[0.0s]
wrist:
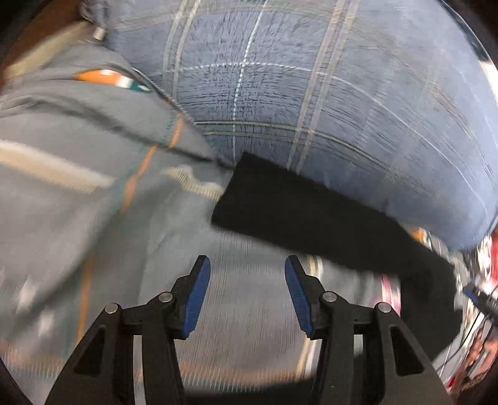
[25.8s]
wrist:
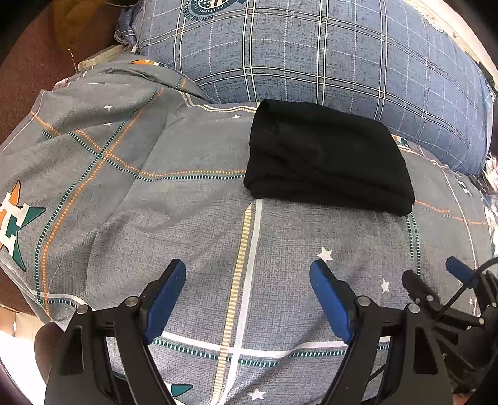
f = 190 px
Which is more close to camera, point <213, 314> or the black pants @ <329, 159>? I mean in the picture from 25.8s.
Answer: point <213, 314>
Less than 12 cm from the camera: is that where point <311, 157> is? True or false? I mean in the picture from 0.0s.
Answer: False.
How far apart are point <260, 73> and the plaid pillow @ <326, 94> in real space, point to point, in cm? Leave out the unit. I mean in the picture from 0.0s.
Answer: 8.4
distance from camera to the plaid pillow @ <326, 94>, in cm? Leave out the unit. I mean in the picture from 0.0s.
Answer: 18.8
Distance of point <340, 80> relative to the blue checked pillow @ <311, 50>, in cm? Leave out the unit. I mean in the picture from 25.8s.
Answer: 9.3
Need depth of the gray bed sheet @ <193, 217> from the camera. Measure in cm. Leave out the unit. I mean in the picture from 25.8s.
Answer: 20.1
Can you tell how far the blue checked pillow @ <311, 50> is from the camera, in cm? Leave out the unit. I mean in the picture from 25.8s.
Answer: 28.6
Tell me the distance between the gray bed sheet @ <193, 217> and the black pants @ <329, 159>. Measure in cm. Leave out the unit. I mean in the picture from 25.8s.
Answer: 15.7
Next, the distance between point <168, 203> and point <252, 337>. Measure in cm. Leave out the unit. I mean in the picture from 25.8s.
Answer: 17.0
